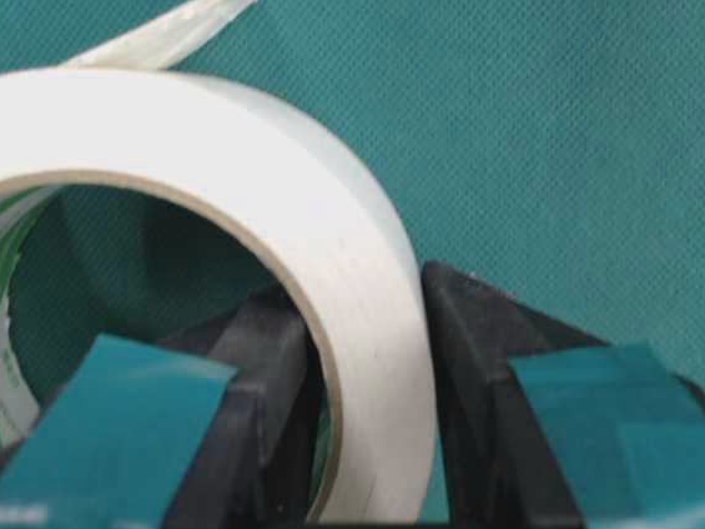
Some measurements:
I'd like the distance from the camera to the spot at x=287, y=266.
It's about 11.2 centimetres away.
Let me know the depth of the spot at x=255, y=136.
11.2 centimetres from the camera.
What's the range from the camera to the spot at x=401, y=461?
Roughly 12.2 centimetres.
How much farther from the viewer is the spot at x=523, y=147 than the spot at x=290, y=167?
My estimate is 3.5 centimetres.
distance from camera to the spot at x=508, y=236?
15.1 centimetres.
